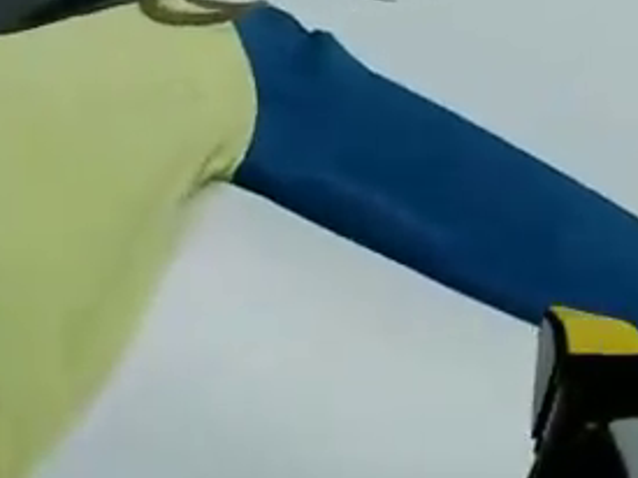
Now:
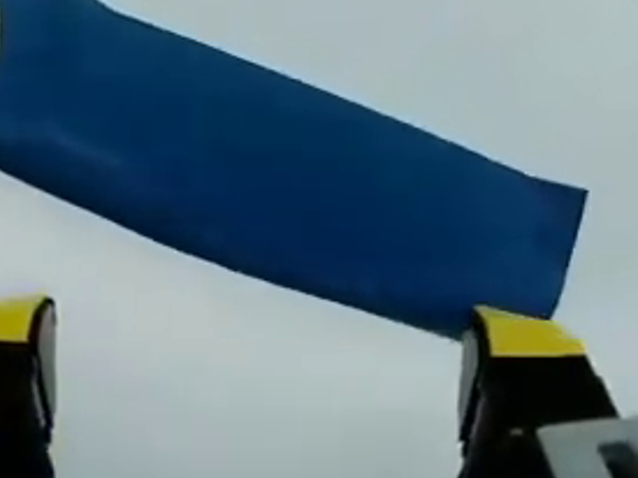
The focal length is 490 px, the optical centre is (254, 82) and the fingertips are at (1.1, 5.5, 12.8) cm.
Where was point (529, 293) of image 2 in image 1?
out of view
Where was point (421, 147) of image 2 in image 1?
[625, 225]
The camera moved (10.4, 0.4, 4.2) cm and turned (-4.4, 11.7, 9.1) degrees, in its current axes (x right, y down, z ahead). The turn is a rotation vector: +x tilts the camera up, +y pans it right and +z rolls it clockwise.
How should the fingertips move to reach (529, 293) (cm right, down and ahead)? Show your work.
Match in image 1: out of view, so can't triangulate
Depth by eye ~ 15.5 cm
Right of the camera ~ 10.6 cm
Down from the camera ~ 8.2 cm
From the fingertips = (right, down, depth) - fingertips = (10.6, 8.2, 15.5) - (1.1, 5.5, 12.8) = (9.5, 2.7, 2.7) cm
Between the fingers? no
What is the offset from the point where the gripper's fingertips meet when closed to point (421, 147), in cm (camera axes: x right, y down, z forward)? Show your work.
Match in image 1: (625, 225)
Lens distortion: too large to triangulate
Depth by eye ~ 22.0 cm
Right of the camera ~ 7.8 cm
Down from the camera ~ 3.1 cm
From the fingertips = (right, down, depth) - fingertips = (7.8, 3.1, 22.0) - (1.1, 5.5, 12.8) = (6.7, -2.4, 9.2) cm
Between the fingers? no
